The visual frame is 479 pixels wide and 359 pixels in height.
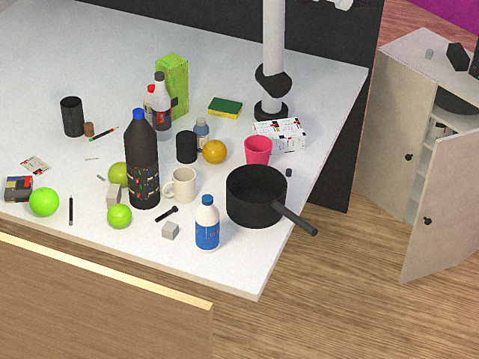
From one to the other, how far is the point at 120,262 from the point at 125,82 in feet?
2.464

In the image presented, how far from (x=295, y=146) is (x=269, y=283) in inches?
29.72

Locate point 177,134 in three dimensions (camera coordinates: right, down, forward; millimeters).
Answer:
(-185, -133, 2198)

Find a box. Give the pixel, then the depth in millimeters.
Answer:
[282, 134], 2248 millimeters

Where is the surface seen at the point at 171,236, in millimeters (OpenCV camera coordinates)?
(-182, 154, 1970)

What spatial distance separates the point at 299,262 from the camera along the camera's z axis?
291.7 cm

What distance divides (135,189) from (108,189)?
0.292 feet

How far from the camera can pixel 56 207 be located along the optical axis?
2015mm

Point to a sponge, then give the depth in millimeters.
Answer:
[224,108], 2400 millimeters

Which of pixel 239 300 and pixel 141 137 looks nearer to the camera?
pixel 141 137

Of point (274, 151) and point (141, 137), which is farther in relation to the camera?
point (274, 151)

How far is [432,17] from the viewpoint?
4.453 meters

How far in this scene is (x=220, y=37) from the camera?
279.1 centimetres

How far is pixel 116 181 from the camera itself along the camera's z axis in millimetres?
2090

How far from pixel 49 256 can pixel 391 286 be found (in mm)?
1683

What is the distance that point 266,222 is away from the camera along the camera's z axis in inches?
79.27

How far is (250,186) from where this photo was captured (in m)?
2.135

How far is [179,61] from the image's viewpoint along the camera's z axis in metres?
2.280

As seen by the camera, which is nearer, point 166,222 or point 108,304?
point 108,304
